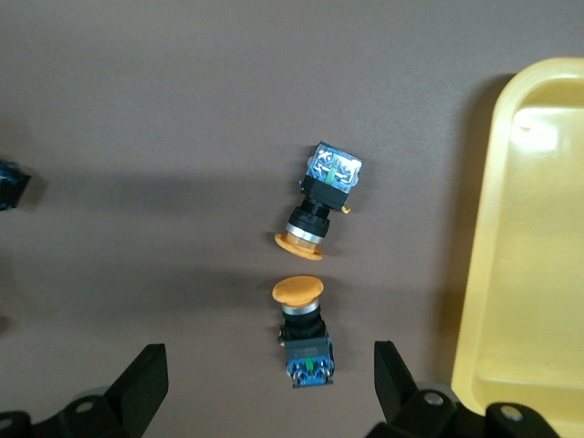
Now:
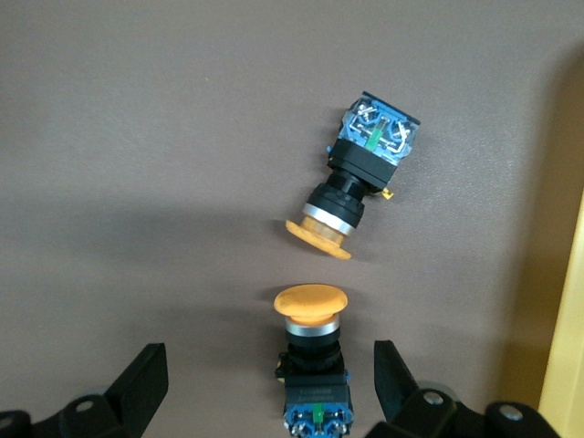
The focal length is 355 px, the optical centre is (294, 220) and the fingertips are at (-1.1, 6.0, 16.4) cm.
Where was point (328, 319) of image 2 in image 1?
[311, 302]
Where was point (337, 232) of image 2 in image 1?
[310, 242]
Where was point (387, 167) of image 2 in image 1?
[341, 195]
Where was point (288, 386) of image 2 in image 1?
[287, 348]
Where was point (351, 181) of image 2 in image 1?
[318, 205]
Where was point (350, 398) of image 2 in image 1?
[331, 352]
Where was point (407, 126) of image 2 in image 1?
[354, 163]
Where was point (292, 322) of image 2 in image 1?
[286, 305]
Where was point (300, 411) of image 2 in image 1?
[297, 363]
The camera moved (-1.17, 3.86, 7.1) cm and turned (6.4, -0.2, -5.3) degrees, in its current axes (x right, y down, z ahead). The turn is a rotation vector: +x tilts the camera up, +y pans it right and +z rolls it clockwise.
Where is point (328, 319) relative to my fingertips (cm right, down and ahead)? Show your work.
In image 1: (311, 302)
Lens distortion: small
With the camera's turn undone = (311, 302) rotated by (-6.4, 0.2, 5.3) degrees = (303, 346)
Shift in y = 346 - 319 = 27 px
Pixels from centre = 346 - 220 = 126 px
Depth = (focal length × move down - pixels from centre × move ahead) / shift = (355 × 3.86 - 126 × 7.1) / 27 = (1370.3 - 894.6) / 27 = 475.7 / 27 = 17.6 cm
Right of the camera = (x - centre x) × depth / focal length = (328 - 294) × 17.6 / 355 = 1.7 cm
Down from the camera = (y - centre y) × depth / focal length = (319 - 220) × 17.6 / 355 = 4.9 cm
From the fingertips = (right, down, depth) - fingertips = (1.7, 4.9, 17.6) - (-1.1, 6.0, 16.4) = (2.8, -1.1, 1.2) cm
Is that point where the fingertips would close? maybe
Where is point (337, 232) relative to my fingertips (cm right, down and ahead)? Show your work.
In image 1: (310, 242)
Lens distortion: small
With the camera's turn undone = (310, 242) rotated by (-6.4, 0.2, 5.3) degrees = (307, 284)
Shift in y = 284 - 232 = 52 px
Pixels from centre = 284 - 220 = 64 px
Depth = (focal length × move down - pixels from centre × move ahead) / shift = (355 × 3.86 - 64 × 7.1) / 52 = (1370.3 - 454.4) / 52 = 915.9 / 52 = 17.6 cm
Right of the camera = (x - centre x) × depth / focal length = (337 - 294) × 17.6 / 355 = 2.1 cm
Down from the camera = (y - centre y) × depth / focal length = (232 - 220) × 17.6 / 355 = 0.6 cm
From the fingertips = (right, down, depth) - fingertips = (2.1, 0.6, 17.6) - (-1.1, 6.0, 16.4) = (3.2, -5.4, 1.2) cm
Is that point where the fingertips would close? no
